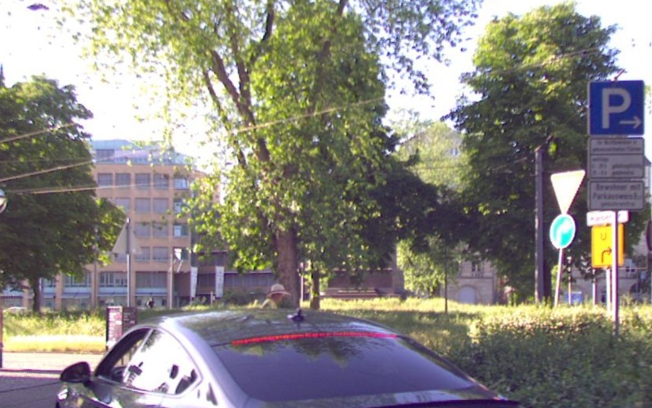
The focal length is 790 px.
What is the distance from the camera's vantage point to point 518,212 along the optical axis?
109ft

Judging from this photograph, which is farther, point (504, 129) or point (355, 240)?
point (504, 129)

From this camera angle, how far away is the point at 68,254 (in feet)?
139

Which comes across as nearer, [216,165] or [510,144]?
[216,165]

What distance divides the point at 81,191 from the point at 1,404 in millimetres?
41644

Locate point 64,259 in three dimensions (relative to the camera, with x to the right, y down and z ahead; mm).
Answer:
(-13907, 2927, 42296)

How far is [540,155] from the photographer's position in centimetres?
3452

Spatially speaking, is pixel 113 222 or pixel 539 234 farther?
pixel 113 222

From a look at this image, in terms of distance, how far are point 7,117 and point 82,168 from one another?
10.8 meters

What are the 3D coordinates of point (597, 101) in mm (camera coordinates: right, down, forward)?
(2905, -1056, 8565)

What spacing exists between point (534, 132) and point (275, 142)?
10.9 metres

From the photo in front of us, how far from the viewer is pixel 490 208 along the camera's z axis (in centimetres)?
3550

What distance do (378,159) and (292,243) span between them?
853 centimetres

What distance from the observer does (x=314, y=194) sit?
29258 millimetres

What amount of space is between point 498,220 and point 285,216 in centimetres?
1007

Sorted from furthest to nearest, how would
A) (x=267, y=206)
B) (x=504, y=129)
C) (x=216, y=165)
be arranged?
(x=504, y=129) → (x=216, y=165) → (x=267, y=206)

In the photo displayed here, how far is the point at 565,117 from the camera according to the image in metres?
34.8

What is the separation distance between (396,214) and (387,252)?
1690mm

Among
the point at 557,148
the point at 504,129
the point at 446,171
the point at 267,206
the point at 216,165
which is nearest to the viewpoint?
the point at 267,206

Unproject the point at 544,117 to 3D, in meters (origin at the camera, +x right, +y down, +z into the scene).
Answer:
(9.65, -3.61, 35.21)

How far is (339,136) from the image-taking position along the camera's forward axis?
30.2 metres

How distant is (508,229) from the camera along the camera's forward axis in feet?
111

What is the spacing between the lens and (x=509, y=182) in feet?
115
